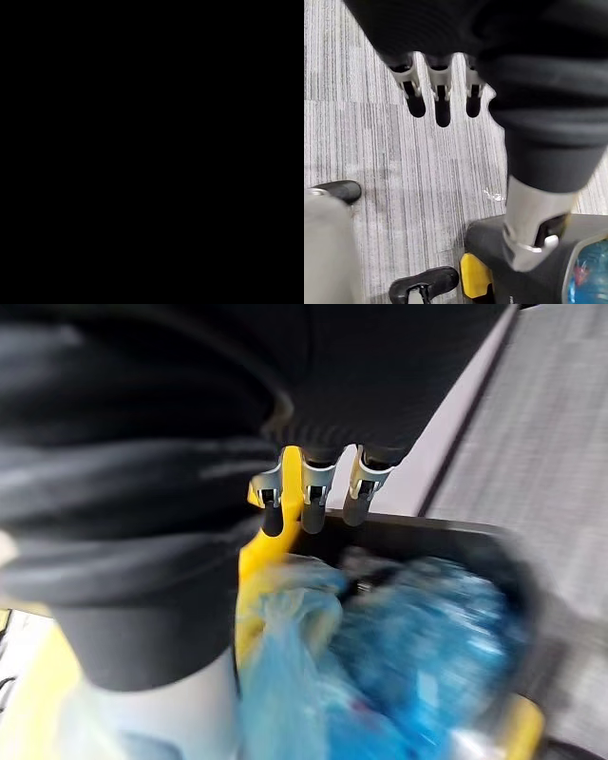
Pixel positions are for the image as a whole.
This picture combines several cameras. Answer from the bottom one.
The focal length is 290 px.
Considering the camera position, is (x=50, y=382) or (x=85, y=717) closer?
(x=50, y=382)

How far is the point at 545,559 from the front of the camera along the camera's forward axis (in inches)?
20.63

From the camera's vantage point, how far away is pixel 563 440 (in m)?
0.584

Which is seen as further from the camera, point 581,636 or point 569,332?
point 569,332

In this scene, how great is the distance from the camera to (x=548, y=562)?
1.700ft

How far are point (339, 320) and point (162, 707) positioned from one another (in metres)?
0.093

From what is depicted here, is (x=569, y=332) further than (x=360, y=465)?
Yes

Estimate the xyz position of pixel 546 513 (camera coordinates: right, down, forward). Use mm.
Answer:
(485, -58, 552)

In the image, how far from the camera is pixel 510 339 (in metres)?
0.761

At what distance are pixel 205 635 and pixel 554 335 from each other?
3.423ft

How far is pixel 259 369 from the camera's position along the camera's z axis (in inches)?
1.90

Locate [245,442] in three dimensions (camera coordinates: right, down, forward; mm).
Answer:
(-10, -19, 55)

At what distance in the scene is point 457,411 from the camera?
73.5cm

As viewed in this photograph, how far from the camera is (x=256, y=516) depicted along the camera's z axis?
0.063m

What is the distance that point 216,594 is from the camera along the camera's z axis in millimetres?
62

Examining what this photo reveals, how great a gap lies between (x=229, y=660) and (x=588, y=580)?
641 mm

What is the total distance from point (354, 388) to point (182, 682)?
7.7cm

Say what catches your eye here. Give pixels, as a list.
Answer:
- blue bag [417, 627]
